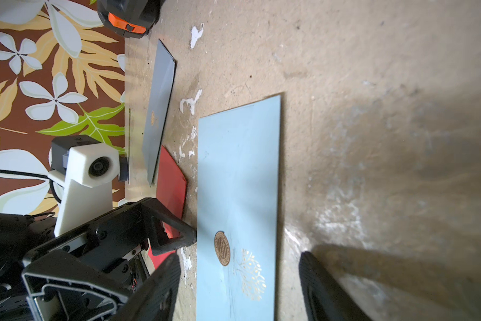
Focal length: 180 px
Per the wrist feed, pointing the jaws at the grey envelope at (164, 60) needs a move up.
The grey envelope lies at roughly 10.9 in from the camera.
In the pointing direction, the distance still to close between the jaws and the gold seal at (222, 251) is 1.8 in.
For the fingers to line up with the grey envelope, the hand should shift 4.6 in to the left.
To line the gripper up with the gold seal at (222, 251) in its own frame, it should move 0.6 in to the left and 2.0 in down.
